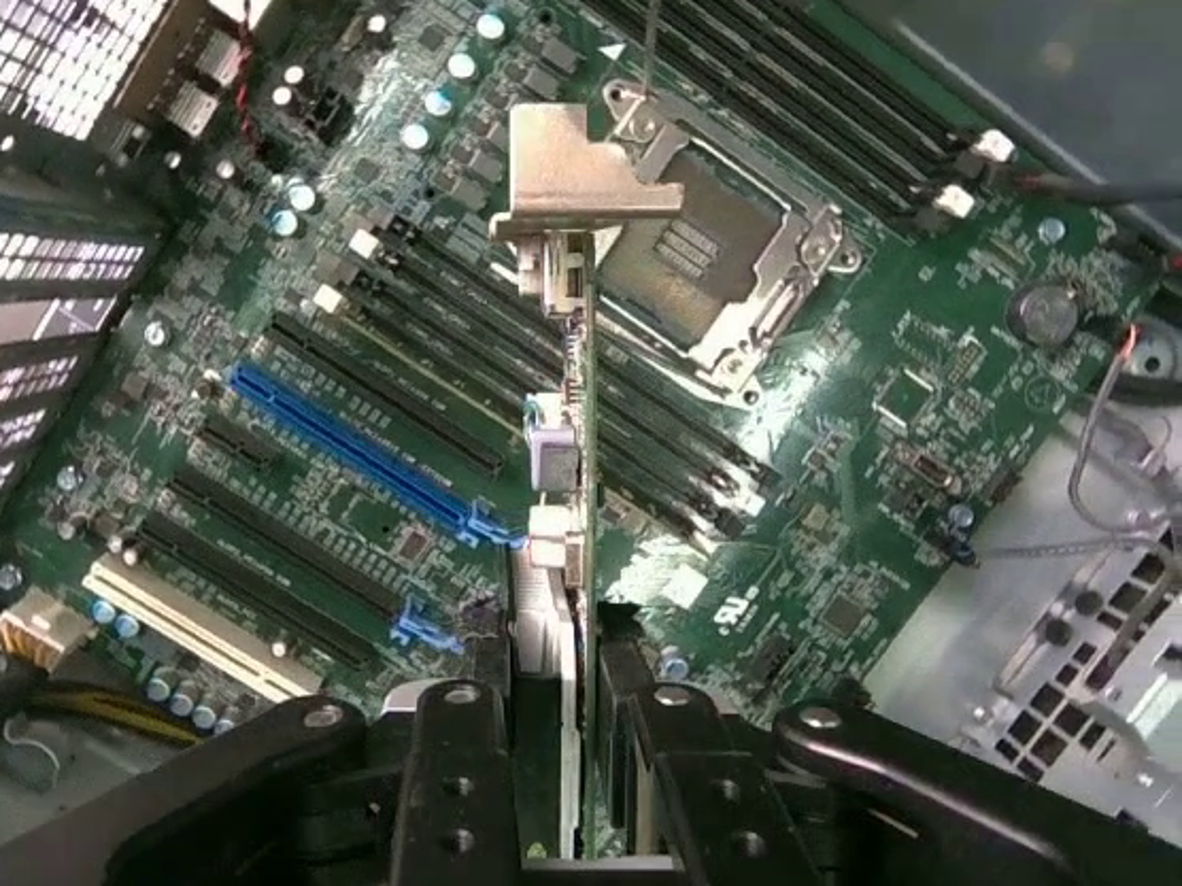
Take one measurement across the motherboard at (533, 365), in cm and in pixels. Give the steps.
True size ≈ 30.3 cm
Edges: (151, 122), (915, 608)
Size in the image = √((915 - 151)² + (608 - 122)²) = 905 px
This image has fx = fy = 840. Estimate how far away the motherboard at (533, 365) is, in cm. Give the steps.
Depth = focal length · true size / size in the image = 840 · 30.3 / 905 = 28.1 cm
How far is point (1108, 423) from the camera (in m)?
0.30
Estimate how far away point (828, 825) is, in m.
0.10
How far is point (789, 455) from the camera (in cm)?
28.6
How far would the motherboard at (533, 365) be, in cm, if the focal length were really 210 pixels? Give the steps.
Depth = focal length · true size / size in the image = 210 · 30.3 / 905 = 7.0 cm
